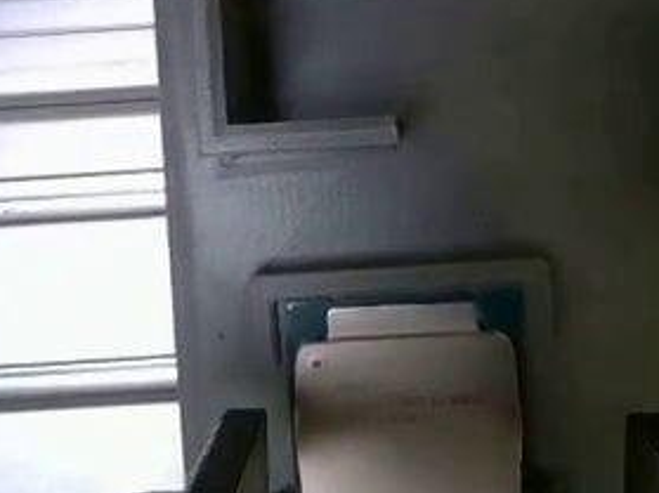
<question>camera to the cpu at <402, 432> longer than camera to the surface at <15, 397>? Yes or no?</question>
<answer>No.</answer>
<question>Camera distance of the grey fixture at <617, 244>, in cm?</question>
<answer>Close to 18.8 centimetres.</answer>
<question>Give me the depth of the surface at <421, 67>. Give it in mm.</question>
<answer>It's about 186 millimetres away.</answer>
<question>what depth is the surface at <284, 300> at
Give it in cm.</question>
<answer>Roughly 18.3 centimetres from the viewpoint.</answer>
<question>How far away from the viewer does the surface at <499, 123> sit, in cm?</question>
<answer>18.6 centimetres.</answer>
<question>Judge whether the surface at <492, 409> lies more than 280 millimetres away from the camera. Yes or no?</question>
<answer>No.</answer>
